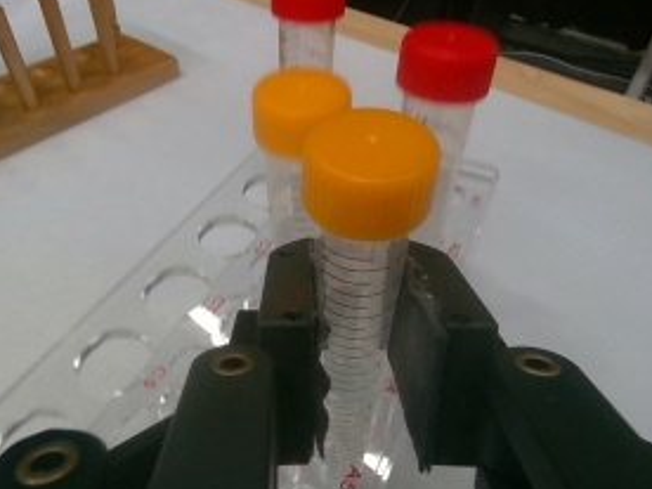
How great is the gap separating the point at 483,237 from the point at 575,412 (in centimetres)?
19.9

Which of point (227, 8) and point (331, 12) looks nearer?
point (331, 12)

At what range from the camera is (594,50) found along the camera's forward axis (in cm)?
190.6

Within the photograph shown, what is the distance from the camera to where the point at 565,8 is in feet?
6.43

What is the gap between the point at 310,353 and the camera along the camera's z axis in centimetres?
7.5

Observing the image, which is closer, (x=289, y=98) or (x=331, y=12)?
(x=289, y=98)

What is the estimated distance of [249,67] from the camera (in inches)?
15.00

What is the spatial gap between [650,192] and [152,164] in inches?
10.87

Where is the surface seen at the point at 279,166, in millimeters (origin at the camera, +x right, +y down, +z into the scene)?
(-9, -15, 100)

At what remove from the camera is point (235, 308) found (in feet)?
0.43

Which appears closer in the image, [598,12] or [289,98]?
[289,98]

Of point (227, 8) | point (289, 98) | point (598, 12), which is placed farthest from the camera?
point (598, 12)

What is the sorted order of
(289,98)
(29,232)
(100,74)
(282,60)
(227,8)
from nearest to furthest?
1. (289,98)
2. (282,60)
3. (29,232)
4. (100,74)
5. (227,8)

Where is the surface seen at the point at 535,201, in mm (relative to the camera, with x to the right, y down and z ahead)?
(110, -22, 276)

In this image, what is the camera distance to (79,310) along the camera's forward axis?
21.3 cm

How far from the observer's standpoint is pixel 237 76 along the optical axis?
37.0cm

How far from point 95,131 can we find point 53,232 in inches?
3.70

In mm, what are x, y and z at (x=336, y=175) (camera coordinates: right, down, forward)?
(1, -8, 61)

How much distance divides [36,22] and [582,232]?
45.3 centimetres

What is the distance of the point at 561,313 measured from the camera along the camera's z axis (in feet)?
0.73

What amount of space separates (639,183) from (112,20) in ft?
1.07

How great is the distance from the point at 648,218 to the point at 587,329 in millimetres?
92

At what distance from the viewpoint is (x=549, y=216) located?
268 mm
